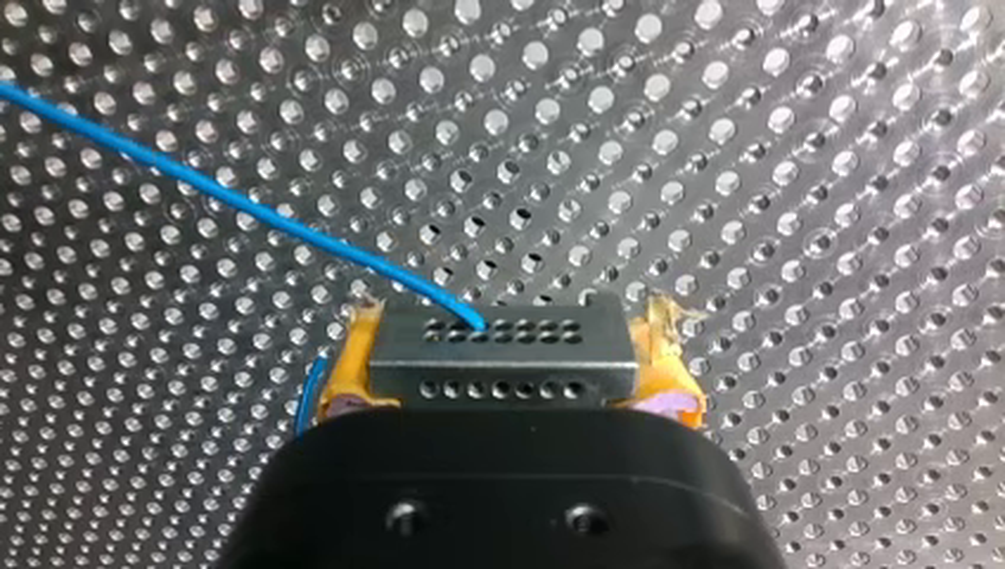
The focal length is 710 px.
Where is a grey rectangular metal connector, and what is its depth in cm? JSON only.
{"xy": [548, 359], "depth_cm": 11.6}
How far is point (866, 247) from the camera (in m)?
0.270
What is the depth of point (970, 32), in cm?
22.8
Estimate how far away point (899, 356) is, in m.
0.289
